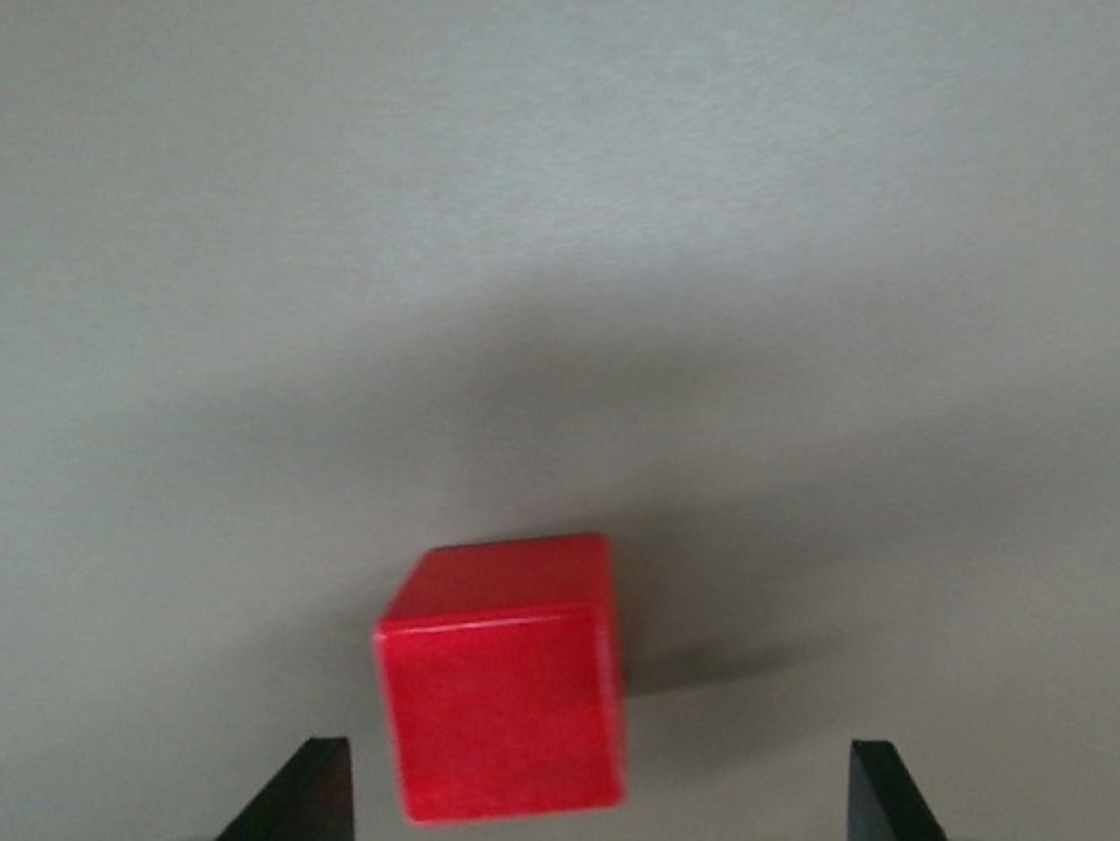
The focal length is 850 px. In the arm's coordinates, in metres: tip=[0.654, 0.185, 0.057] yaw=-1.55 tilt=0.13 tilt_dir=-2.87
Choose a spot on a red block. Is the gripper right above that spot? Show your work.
Red block: pixel (497, 637)
Spot straight below the gripper: (606, 685)
Error right in the picture ~ -0.025 m
Error up in the picture ~ 0.013 m
Picture right, in the arm's axes = (cos(yaw), sin(yaw)) = (cos(-1.55), sin(-1.55)) = (0.021, -1.000)
Picture up, in the arm's axes = (-sin(yaw), cos(yaw)) = (1.000, 0.021)
Move = error right * picture right + error up * picture up = -0.025 * (0.021, -1.000) + 0.013 * (1.000, 0.021) = (0.012, 0.025) m
New position = tip + move = (0.654, 0.185) + (0.012, 0.025) = (0.666, 0.210) m
Length of the move = sqrt(0.012**2 + 0.025**2) = 0.028 m
Lined up (within 0.02 m)? 0.028 >= 0.02, so no
